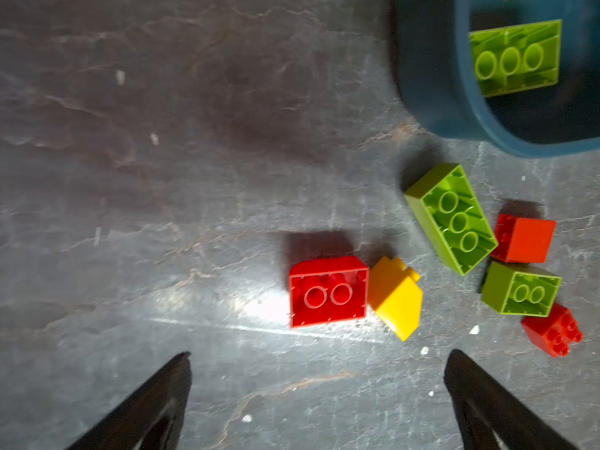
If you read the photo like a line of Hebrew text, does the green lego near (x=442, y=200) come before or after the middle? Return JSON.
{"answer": "before"}
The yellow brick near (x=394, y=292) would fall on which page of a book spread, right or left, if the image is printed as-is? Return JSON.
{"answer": "right"}
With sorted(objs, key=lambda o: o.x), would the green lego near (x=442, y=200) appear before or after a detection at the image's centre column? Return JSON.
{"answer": "after"}
